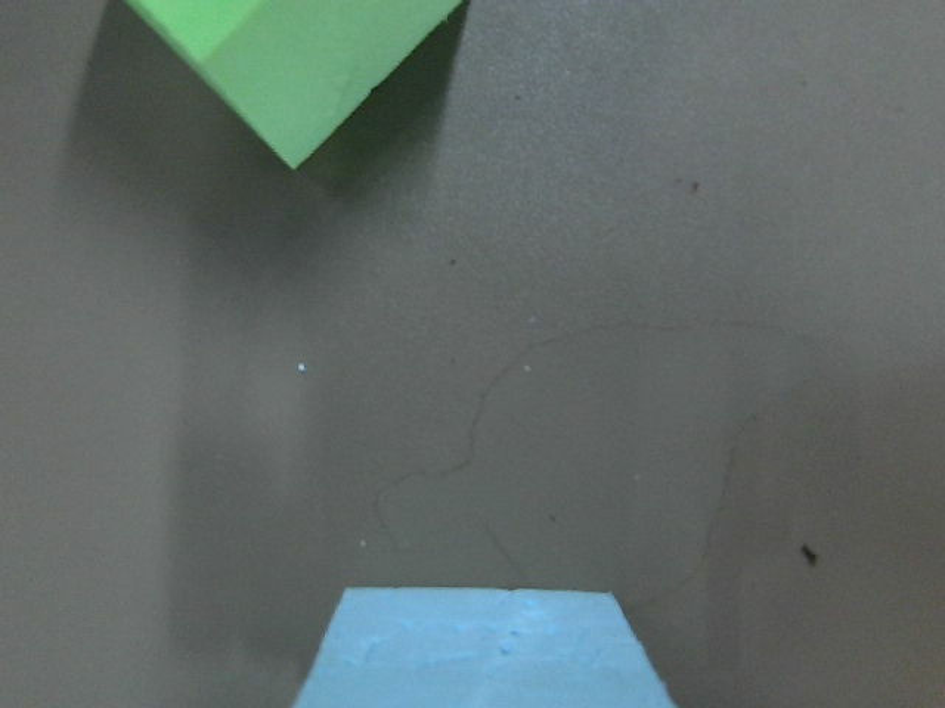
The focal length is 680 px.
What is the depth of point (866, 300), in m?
0.161
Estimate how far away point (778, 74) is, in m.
0.160
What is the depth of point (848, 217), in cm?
16.1
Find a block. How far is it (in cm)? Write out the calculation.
Position in the image: (408, 648)
Edges: (321, 648), (643, 648)
Apparent size = 643 − 321 = 322 px
True size ≈ 6.2 cm
Distance = focal length × true size / apparent size = 680 × 6.2 / 322 = 13.1 cm
